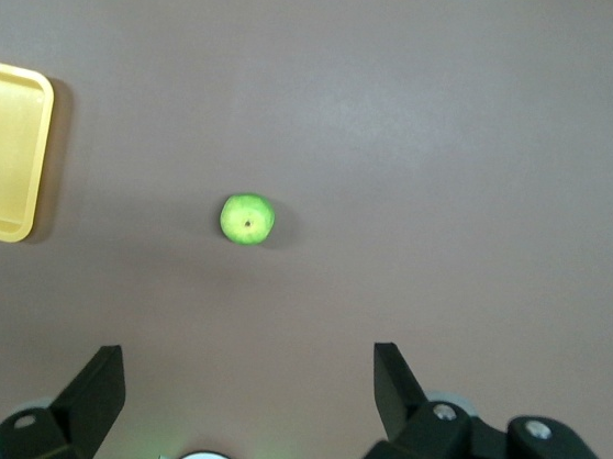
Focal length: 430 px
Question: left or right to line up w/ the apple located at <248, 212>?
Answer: Easy: left.

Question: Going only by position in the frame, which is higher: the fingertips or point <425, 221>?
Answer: Point <425, 221> is higher in the frame.

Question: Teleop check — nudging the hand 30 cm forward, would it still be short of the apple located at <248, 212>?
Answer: yes

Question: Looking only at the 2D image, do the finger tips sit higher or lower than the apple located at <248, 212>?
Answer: The finger tips are lower in the 2D image.

